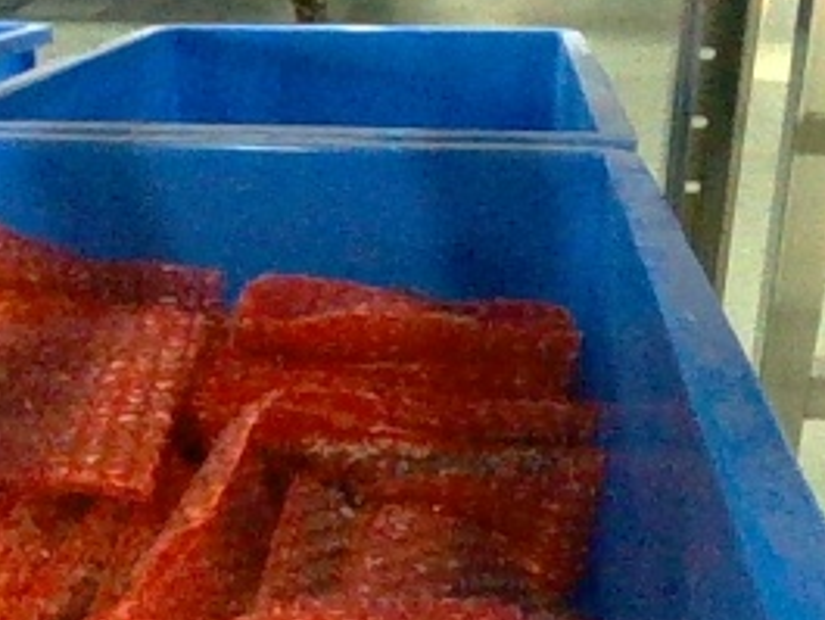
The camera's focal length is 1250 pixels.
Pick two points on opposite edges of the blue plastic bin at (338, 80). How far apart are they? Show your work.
Real size ~ 34.4 cm
Edges: (34, 73), (612, 88)
Size in pixels = sqrt((612 - 34)**2 + (88 - 73)**2) = 578 px
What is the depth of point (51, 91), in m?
0.742
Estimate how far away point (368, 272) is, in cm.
56.7
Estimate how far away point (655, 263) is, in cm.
38.2
